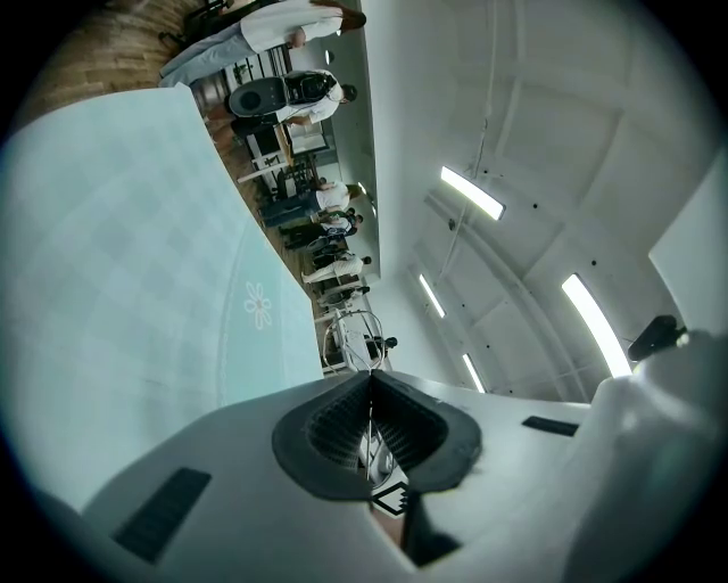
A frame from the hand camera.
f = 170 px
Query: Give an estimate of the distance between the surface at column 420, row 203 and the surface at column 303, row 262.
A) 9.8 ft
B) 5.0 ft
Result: A
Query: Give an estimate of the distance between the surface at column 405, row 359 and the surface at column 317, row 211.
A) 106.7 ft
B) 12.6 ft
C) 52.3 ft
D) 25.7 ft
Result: B
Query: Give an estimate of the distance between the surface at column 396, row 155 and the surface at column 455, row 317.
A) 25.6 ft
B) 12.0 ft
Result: B
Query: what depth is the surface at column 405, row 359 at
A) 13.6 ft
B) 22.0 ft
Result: A
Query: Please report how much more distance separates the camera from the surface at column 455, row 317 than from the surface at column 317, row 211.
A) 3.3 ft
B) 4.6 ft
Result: B
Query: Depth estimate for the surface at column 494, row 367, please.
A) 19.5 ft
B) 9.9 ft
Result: B
